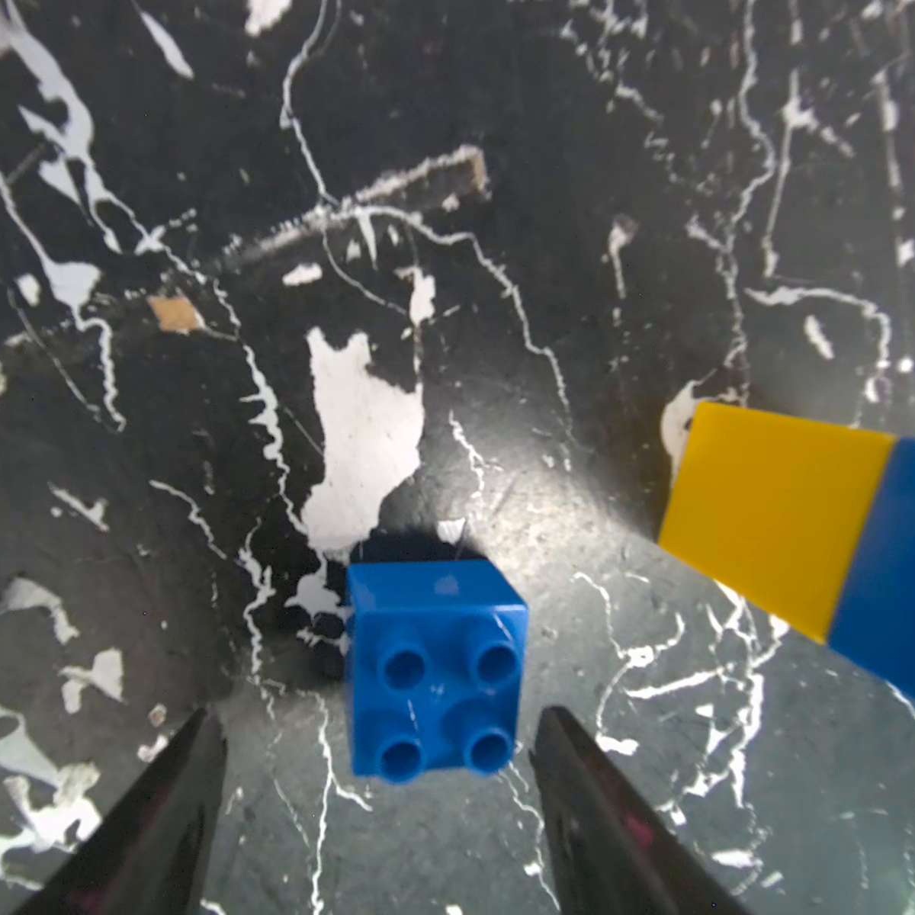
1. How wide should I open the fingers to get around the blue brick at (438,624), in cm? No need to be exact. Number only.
3
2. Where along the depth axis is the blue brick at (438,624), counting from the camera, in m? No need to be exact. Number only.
0.09
